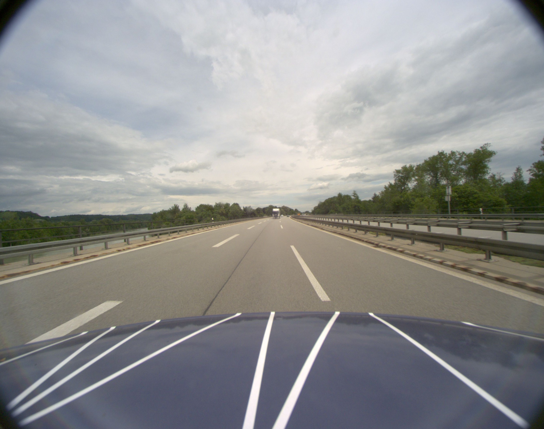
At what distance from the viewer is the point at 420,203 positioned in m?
47.1

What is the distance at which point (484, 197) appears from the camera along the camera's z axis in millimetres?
47650

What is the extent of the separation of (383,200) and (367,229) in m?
73.7

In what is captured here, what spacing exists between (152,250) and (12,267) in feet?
13.2

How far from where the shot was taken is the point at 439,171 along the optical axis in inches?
2801

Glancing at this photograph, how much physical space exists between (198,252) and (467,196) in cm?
7557

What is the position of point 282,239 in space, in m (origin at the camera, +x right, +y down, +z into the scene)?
(0.60, 1.44, 12.20)

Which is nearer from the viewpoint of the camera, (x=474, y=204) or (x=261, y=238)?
(x=261, y=238)

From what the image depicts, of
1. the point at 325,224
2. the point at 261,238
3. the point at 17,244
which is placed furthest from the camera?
the point at 325,224

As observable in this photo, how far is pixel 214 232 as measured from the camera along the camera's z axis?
18.5 metres

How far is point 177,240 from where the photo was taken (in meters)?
12.5

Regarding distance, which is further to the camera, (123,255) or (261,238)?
(261,238)

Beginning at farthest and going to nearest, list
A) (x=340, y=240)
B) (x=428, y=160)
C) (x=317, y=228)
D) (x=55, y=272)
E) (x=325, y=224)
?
(x=428, y=160), (x=325, y=224), (x=317, y=228), (x=340, y=240), (x=55, y=272)

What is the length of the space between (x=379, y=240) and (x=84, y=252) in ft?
45.7

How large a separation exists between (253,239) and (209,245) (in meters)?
3.18

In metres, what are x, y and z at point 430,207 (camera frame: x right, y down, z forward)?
(37.72, -2.09, 45.85)

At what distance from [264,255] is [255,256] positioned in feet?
1.31

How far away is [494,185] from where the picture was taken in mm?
50386

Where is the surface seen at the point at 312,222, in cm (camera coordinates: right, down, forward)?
(593, 89, 2890)

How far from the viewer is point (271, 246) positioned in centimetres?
991

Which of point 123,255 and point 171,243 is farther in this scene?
point 171,243

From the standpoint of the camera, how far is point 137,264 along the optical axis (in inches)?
259

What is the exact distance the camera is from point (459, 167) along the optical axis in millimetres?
67193
